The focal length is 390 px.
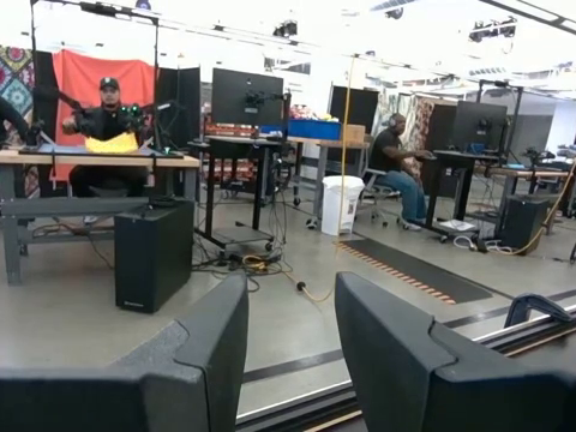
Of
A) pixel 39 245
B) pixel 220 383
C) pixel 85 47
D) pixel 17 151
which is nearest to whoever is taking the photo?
pixel 220 383

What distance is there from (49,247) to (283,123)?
6.358ft

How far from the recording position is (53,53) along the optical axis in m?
2.848

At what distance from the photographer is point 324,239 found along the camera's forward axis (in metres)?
3.550

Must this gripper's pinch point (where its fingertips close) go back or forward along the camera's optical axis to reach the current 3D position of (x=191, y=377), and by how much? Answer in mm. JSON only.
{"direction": "back", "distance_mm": 56}

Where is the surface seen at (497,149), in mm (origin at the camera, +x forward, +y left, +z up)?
(3673, -1890, 604)

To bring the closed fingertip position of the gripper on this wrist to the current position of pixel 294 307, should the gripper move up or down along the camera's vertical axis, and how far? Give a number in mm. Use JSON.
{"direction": "down", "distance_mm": 504}

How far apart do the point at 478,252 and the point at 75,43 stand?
4.073m

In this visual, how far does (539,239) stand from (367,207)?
1807mm

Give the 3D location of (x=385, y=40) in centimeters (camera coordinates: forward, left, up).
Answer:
(477.6, -116.3, 211.3)

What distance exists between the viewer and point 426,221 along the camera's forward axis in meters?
3.968

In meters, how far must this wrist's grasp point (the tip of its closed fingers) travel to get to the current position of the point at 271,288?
2.380

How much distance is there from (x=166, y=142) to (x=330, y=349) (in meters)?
1.654

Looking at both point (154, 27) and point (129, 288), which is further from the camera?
point (154, 27)

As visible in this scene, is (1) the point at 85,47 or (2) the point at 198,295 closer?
(2) the point at 198,295

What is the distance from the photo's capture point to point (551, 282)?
3.071 metres

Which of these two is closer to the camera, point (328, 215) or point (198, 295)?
point (198, 295)

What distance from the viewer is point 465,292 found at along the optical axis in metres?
2.719

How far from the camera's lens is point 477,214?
13.117ft

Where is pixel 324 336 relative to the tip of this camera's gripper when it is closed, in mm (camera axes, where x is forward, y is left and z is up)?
(1861, -178, -588)

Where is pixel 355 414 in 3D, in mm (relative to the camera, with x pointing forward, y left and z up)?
(367, -63, -186)

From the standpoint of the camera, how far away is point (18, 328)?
66.89 inches

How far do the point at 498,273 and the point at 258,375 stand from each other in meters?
2.362

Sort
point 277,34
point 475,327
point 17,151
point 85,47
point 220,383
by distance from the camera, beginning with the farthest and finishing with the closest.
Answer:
point 277,34 → point 85,47 → point 475,327 → point 17,151 → point 220,383

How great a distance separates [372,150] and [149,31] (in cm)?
243.8

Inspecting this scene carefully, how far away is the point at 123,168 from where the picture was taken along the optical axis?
235.3 cm

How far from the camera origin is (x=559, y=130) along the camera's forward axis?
4.999 metres
